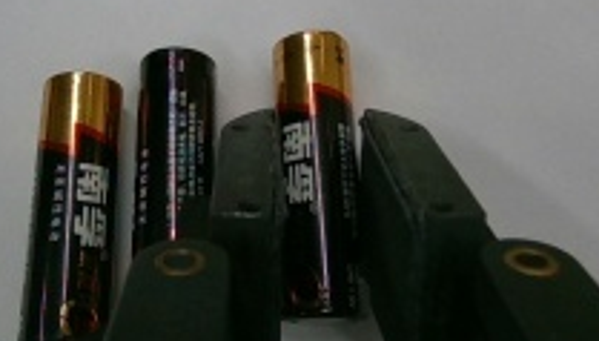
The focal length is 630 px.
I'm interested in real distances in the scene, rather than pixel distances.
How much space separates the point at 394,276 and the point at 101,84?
61mm

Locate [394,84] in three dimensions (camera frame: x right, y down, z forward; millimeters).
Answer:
(18, -16, 119)

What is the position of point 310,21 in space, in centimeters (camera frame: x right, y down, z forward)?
(0.2, -3.0, 12.3)

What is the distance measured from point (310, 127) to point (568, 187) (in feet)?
0.171

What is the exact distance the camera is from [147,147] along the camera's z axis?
0.337 ft

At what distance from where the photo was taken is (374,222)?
0.272 ft

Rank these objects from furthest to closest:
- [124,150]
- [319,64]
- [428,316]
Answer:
[124,150], [319,64], [428,316]

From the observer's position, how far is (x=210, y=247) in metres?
0.067

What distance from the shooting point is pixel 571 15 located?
123 millimetres

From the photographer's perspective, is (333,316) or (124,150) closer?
(333,316)

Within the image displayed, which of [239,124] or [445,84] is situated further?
[445,84]

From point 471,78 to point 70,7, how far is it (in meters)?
0.081

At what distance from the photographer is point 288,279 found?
85 mm

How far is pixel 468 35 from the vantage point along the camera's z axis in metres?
0.122

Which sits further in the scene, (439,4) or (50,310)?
(439,4)

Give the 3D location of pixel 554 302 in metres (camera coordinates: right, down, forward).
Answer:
(0.024, 0.012, 0.060)

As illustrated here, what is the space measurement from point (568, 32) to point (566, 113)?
17 mm

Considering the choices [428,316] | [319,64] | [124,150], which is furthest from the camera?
[124,150]

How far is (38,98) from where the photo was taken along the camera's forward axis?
11.7cm

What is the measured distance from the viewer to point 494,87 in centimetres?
11.9

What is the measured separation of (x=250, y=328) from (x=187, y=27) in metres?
0.071

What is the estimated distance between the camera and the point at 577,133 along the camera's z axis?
0.380 feet
